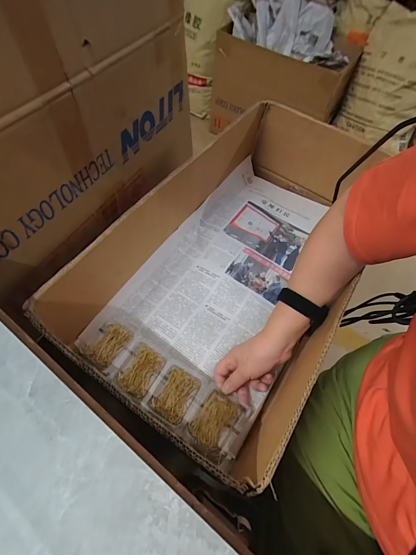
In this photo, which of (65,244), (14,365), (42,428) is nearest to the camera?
(42,428)

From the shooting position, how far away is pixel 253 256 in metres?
0.612

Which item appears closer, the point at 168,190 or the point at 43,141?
the point at 43,141

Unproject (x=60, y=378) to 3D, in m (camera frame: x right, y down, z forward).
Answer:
(-0.121, 0.083, 0.241)

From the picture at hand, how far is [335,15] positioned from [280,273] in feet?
4.900

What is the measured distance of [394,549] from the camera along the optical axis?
0.943 ft

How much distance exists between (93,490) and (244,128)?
63.4cm

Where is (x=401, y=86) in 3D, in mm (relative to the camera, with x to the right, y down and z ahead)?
(844, -832, 1277)

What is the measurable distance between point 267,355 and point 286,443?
136mm

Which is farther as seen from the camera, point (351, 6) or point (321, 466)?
point (351, 6)

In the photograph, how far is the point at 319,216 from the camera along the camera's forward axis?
2.244ft

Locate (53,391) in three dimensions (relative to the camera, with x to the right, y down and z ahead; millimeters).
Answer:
(-122, 90, 231)

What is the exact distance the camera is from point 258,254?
2.020ft

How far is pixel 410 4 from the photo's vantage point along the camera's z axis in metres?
1.277

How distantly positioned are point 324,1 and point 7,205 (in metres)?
1.789

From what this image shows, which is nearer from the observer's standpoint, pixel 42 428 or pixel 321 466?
pixel 42 428

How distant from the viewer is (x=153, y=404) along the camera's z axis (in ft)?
1.466

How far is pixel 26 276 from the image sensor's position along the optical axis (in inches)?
17.95

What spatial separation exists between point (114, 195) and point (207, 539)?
0.527m

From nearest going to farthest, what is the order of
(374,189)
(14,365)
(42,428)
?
(42,428)
(14,365)
(374,189)

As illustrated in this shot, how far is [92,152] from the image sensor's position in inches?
18.62

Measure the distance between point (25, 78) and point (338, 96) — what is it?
4.696ft

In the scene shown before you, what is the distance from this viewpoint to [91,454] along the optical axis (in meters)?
0.211
